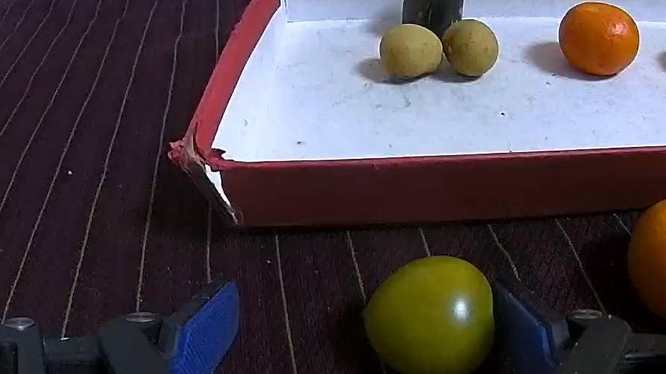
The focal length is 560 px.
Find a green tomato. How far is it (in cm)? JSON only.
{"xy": [429, 318], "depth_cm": 13.1}
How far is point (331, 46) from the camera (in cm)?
30.6
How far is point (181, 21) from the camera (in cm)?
35.7
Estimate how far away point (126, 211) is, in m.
0.20
